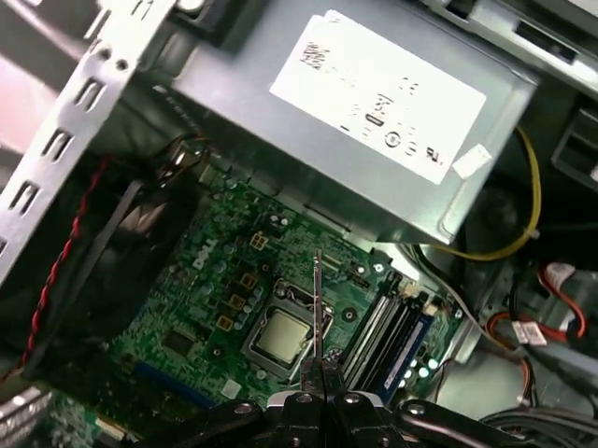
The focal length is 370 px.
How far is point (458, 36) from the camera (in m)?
0.150
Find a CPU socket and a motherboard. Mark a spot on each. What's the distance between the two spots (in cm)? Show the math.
CPU socket: at (278, 343), depth ≈ 28.1 cm
Motherboard: at (220, 331), depth ≈ 28.6 cm
Offset across the image ≈ 4.6 cm
Depth offset = 28.6 − 28.1 = 0.5 cm
Total distance = √(offset across the image² + depth offset²) = √(4.6² + 0.5²) = 4.6 cm
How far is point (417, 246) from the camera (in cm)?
28.3
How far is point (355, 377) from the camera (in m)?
0.285
